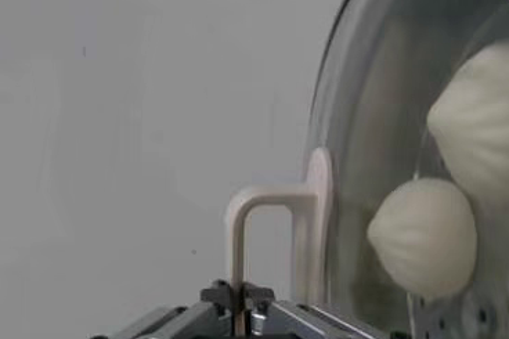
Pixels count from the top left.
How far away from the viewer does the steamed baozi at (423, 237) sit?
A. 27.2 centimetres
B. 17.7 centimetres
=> A
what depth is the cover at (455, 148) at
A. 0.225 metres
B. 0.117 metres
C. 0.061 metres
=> A
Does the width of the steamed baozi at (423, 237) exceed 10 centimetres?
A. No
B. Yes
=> A
